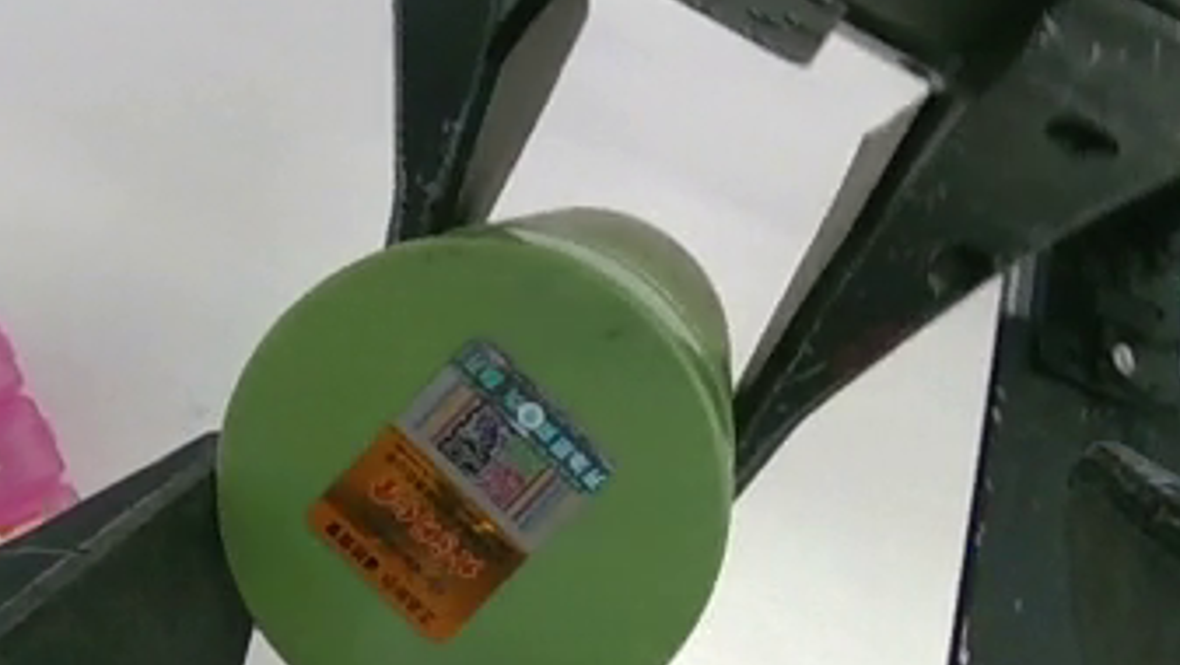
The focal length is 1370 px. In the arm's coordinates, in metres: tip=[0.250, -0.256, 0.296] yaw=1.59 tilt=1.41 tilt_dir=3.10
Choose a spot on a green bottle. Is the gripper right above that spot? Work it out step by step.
Green bottle: pixel (477, 439)
Spot straight below the gripper: (656, 479)
Error right in the picture ~ -0.023 m
Error up in the picture ~ -0.006 m (measured in the arm's xy plane; from this camera angle, the point appears above the landing spot)
Picture right, in the arm's axes = (cos(yaw), sin(yaw)) = (cos(1.59), sin(1.59)) = (-0.019, 1.000)
Picture up, in the arm's axes = (-sin(yaw), cos(yaw)) = (-1.000, -0.019)
Move = error right * picture right + error up * picture up = -0.023 * (-0.019, 1.000) + (-0.006) * (-1.000, -0.019) = (0.006, -0.023) m
Target = tip + move = (0.250, -0.256) + (0.006, -0.023) = (0.256, -0.279) m
Length of the move = sqrt(0.006**2 + (-0.023)**2) = 0.024 m
Lined up (within 0.02 m)? 0.024 >= 0.02, so no
